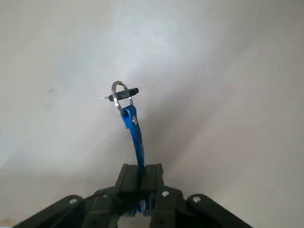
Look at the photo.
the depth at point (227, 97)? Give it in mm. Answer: around 348 millimeters
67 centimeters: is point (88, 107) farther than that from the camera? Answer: no
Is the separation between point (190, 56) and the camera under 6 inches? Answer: no
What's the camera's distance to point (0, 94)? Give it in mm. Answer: around 330 millimeters
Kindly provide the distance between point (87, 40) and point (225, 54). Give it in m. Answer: around 0.246 meters
